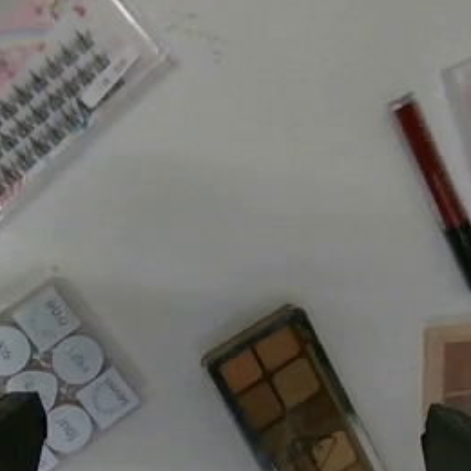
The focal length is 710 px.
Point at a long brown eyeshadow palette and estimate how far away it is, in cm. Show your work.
Pixel: (303, 439)
Endpoints: (260, 468), (355, 415)
Apparent size = √((355 - 260)² + (468 - 415)²) = 109 px
Real size ≈ 5.2 cm
Distance = focal length × real size / apparent size = 710 × 5.2 / 109 = 33.9 cm
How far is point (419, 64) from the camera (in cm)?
33.1
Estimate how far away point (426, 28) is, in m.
0.33
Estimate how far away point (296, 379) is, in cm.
32.9
